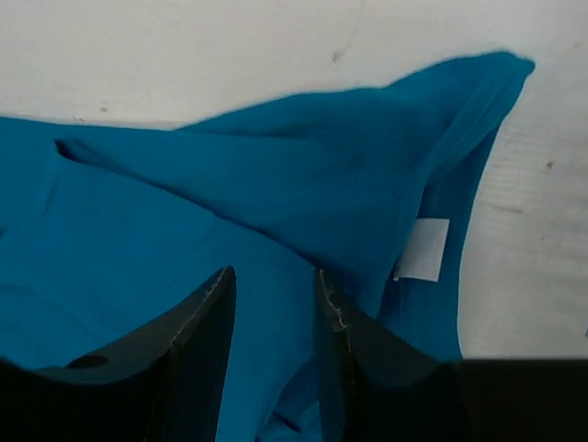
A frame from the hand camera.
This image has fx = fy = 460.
Input: How far away does pixel (56,22) sit from the point where this was shot?
Output: ~23.9 centimeters
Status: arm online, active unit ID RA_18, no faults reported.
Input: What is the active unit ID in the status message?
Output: RA_18
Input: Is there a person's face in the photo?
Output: No, there is no face in the photo.
Input: How far away from the viewer does pixel (586,264) sit?
Output: ~17.5 centimeters
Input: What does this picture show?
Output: A crumpled blue piece of fabric with a small white tag lies on a pale surface, with the dark fingers of a gripper in front of it.
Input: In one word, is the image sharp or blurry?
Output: Blurry
Input: Looking at this photo, what's the depth of the small white label seen at (423,250)?
Output: ~19.1 centimeters
